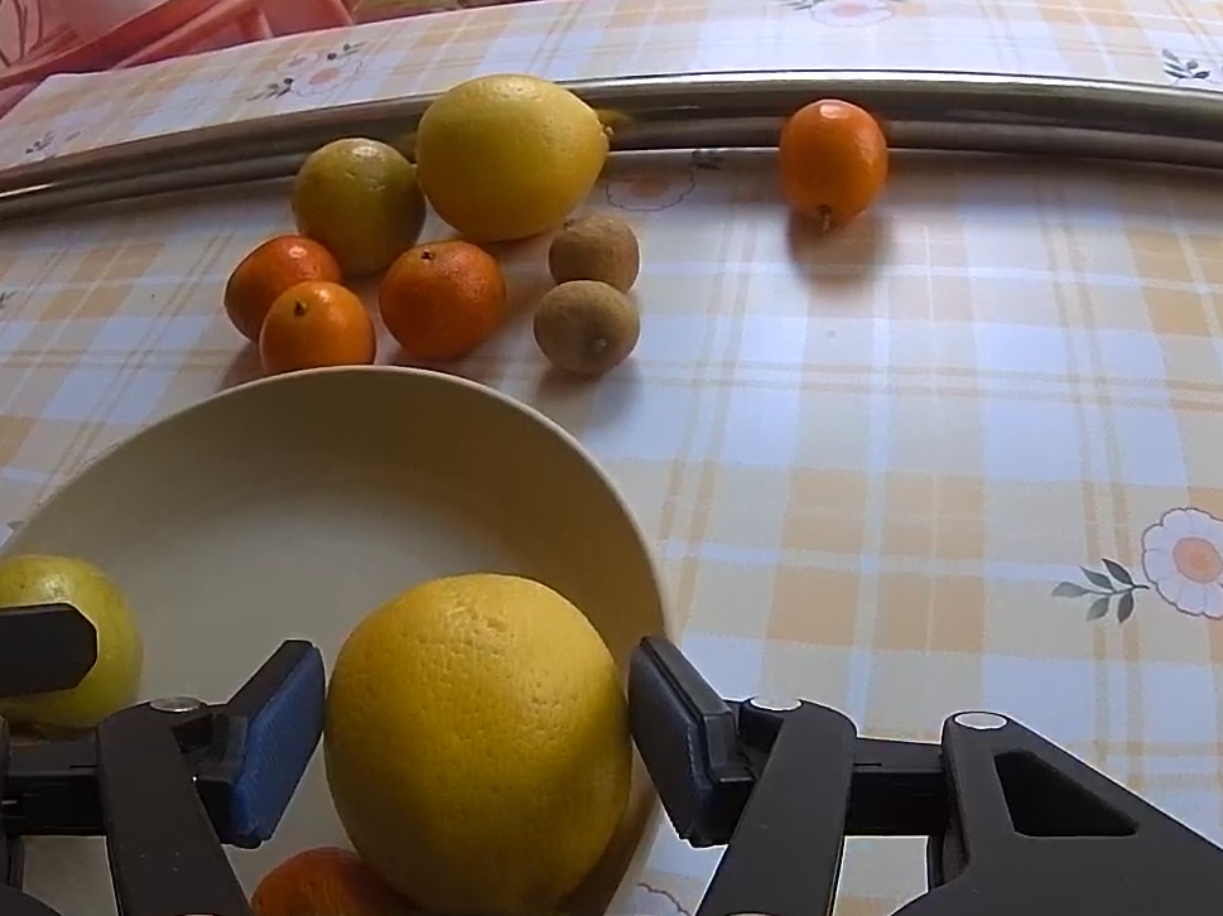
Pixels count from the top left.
**Question:** What's the minimum gripper opening that fits around the kiwi at x=586, y=326? Answer in a sentence.
**Answer:** Side to side, the width of the kiwi at x=586, y=326 is about 2.9 cm.

**Question:** Any idea how far the orange at x=446, y=292 is from the big lemon at x=509, y=154? Answer in a sentence.
**Answer:** The orange at x=446, y=292 and the big lemon at x=509, y=154 are 5.3 cm apart.

**Question:** Tell me the width of the orange at x=446, y=292 in the real world. Answer in a sentence.
**Answer:** The orange at x=446, y=292 is approximately 3.8 cm in width.

**Question:** Do you know how wide the big lemon at x=509, y=154 is? Answer in a sentence.
**Answer:** For the big lemon at x=509, y=154, the width is 6.3 cm.

